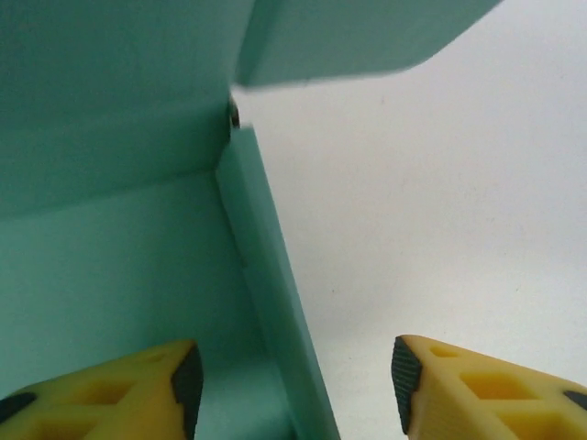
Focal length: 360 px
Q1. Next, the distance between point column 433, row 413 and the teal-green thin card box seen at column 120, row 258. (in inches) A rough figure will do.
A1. 4 in

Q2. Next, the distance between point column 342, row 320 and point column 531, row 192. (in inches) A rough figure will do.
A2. 4 in

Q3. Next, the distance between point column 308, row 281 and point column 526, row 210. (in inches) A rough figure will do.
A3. 4 in

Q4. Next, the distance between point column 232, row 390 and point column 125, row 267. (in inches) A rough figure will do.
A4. 2 in

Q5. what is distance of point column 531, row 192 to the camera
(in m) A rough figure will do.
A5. It's about 0.17 m away.

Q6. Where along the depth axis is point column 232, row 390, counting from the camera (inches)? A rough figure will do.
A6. 5 in, roughly.

